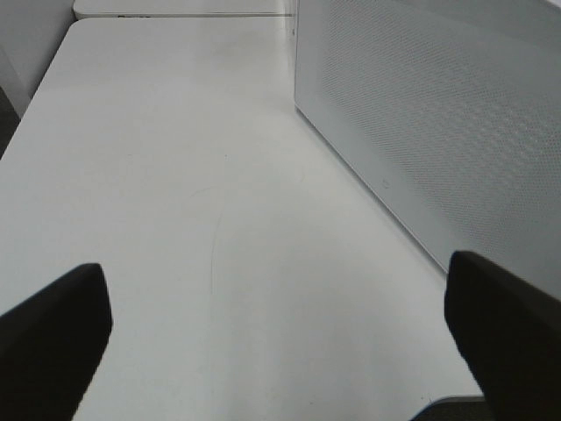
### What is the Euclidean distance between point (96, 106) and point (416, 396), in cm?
48.9

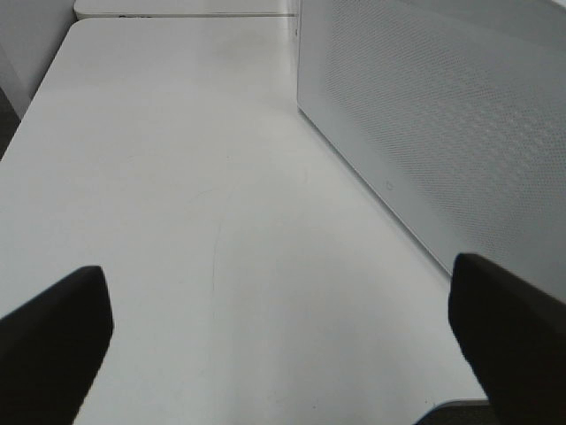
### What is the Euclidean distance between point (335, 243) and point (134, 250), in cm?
19.3

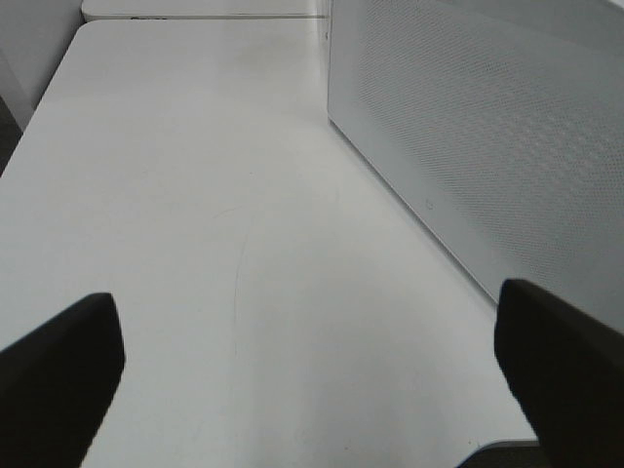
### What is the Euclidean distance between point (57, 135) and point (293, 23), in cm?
35.5

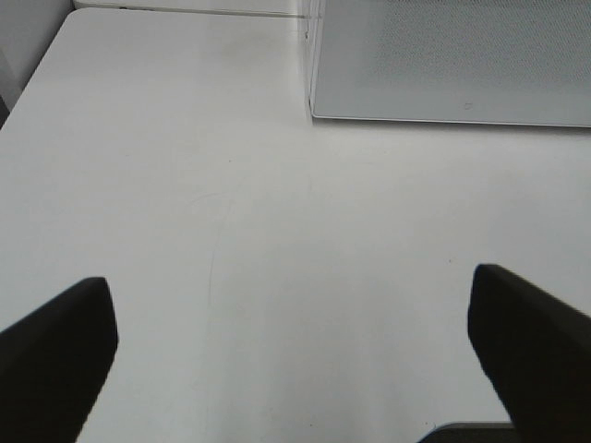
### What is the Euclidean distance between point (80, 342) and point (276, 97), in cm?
49.7

